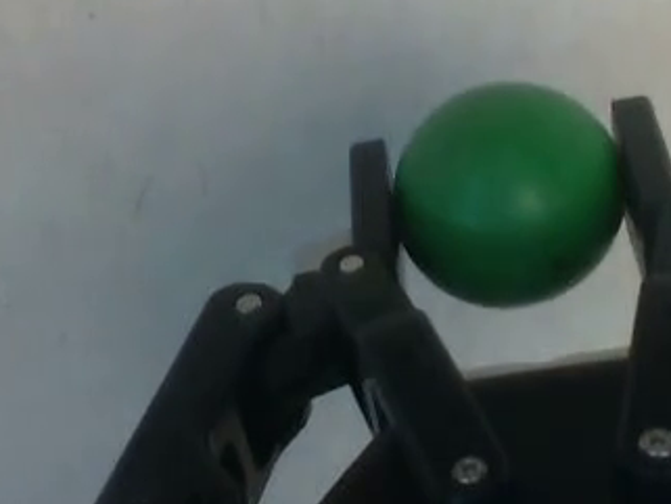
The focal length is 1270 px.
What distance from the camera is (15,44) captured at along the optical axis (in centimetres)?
32.1

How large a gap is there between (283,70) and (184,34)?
0.084 feet

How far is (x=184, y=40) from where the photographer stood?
1.051 ft

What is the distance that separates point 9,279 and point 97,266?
0.083 ft

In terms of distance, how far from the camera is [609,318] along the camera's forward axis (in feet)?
1.220

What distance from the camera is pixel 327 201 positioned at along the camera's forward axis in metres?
0.348

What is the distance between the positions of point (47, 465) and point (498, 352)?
149 millimetres

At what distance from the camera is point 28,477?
1.345 feet

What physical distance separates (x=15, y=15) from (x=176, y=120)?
46 millimetres

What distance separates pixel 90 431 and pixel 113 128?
0.110 meters

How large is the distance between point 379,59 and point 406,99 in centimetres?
1.3

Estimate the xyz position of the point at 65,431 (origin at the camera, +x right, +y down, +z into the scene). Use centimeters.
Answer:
(-8.5, 5.6, 39.8)

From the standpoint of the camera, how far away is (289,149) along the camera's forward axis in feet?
1.111

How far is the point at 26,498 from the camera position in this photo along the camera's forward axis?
41.5 centimetres

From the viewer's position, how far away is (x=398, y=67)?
0.325 m

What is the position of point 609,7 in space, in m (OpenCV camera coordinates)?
(0.067, -0.059, 0.316)

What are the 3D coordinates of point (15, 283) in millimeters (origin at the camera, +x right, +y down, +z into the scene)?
(-91, 9, 364)

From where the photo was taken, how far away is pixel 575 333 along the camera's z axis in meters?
0.375
